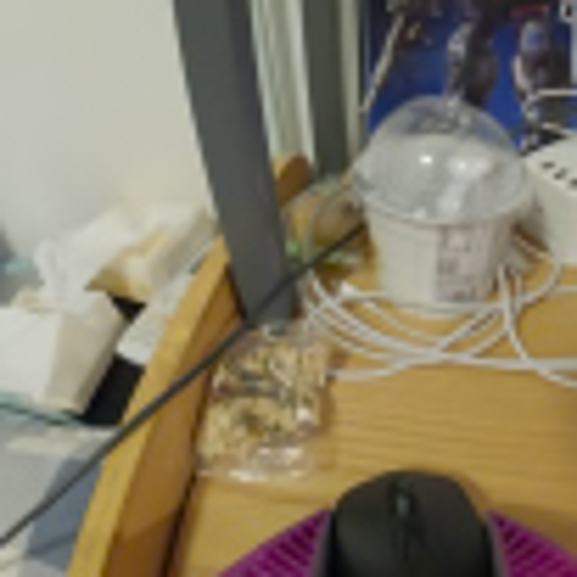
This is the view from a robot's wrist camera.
Is the point at (154,154) at a shallower depth than the point at (215,378)? no
Camera distance of the point at (310,142)? Tell me briefly. 16.0 inches or so.
Checking: how far is the point at (64,316) from my camera right now? Tell me briefly. Its depth is about 15.2 inches.
How far is the point at (25,182) from where the picture was taken? Tell me briefly. The camera is 23.3 inches from the point at (25,182).
